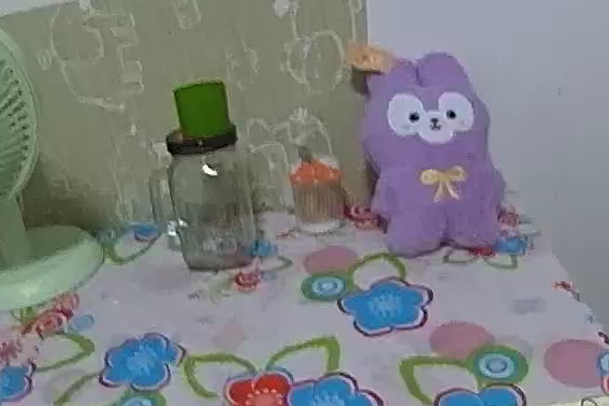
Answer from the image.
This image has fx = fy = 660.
Scanning this image right to left, as in Arabic, would you reach the fuzzy purple plush bunny before or after the centre?
Answer: before
Would the NumPy slice img[:, :img.shape[1] // 2] include the fuzzy purple plush bunny?
Answer: no
